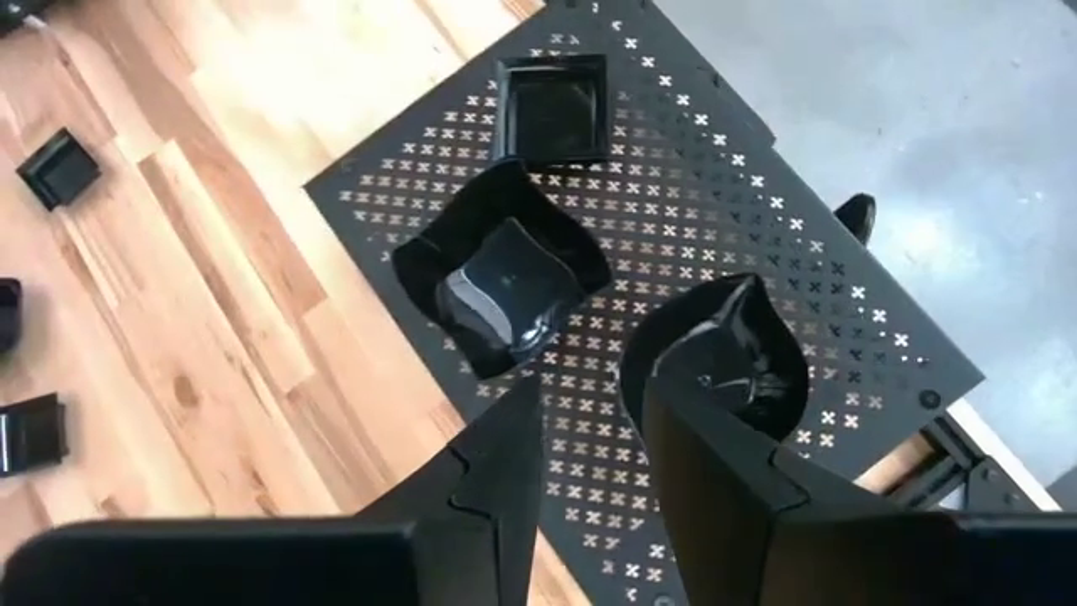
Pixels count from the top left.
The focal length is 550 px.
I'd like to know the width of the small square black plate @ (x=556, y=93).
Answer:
The small square black plate @ (x=556, y=93): about 6.1 cm.
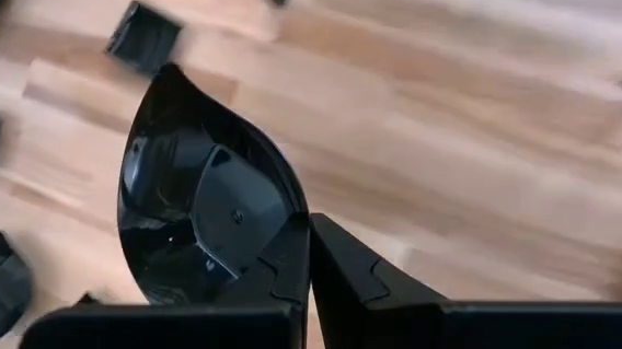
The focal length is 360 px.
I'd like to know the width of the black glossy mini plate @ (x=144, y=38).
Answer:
The black glossy mini plate @ (x=144, y=38): about 5.9 cm.
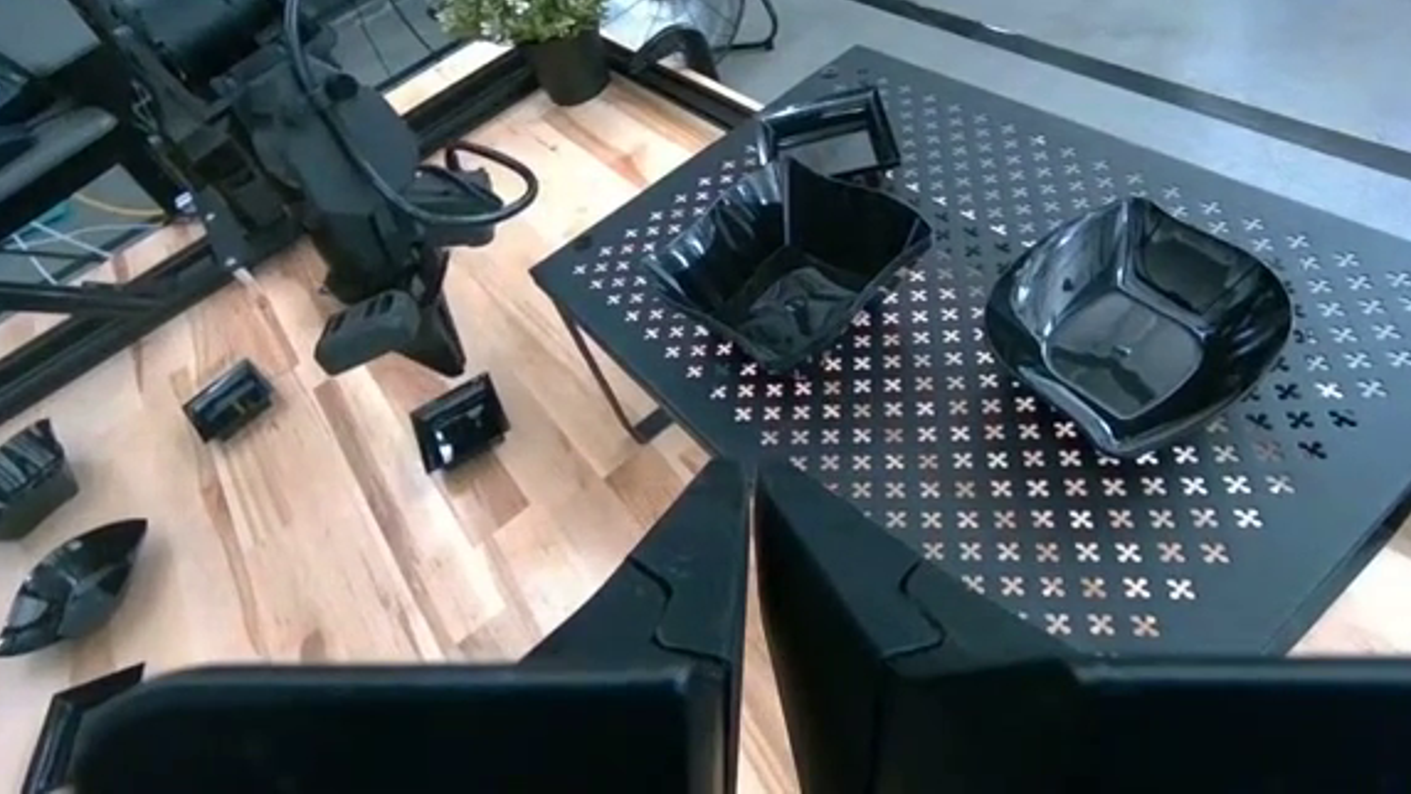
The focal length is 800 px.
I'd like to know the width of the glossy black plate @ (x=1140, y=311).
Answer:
The glossy black plate @ (x=1140, y=311): about 7.9 cm.
